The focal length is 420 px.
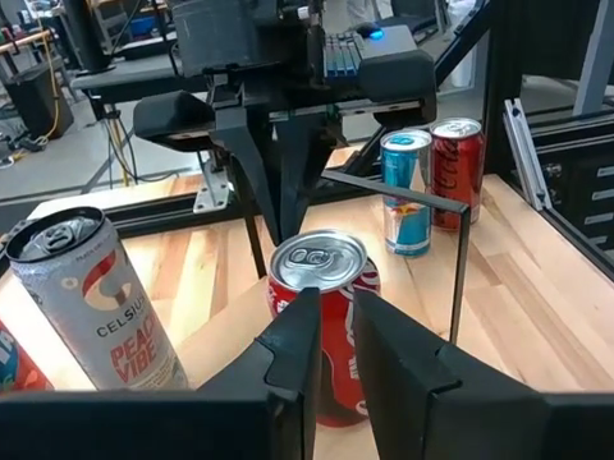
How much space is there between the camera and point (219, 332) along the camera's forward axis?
363 mm

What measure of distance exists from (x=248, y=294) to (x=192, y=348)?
0.246 feet

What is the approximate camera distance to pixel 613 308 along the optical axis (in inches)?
14.96

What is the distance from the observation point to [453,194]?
1.560 ft

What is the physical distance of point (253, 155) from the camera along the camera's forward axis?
25.0 cm

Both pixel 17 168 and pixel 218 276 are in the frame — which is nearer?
pixel 218 276

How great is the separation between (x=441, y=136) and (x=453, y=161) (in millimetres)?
31

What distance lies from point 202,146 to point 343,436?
0.741 feet

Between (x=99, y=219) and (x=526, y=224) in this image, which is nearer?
(x=99, y=219)

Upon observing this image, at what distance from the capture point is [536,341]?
0.36m

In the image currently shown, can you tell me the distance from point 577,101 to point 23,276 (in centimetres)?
261.7

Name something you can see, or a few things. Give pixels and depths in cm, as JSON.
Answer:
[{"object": "cola can", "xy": [335, 313], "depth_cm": 21.3}]

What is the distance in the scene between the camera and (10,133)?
378.6cm

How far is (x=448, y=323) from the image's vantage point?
39.3cm

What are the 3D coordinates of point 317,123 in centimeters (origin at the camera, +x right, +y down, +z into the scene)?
(0.6, -6.0, 23.3)

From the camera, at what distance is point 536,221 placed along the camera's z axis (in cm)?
50.2

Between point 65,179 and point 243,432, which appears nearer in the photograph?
point 243,432

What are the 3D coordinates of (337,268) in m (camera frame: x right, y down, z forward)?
(0.016, 0.021, 0.219)
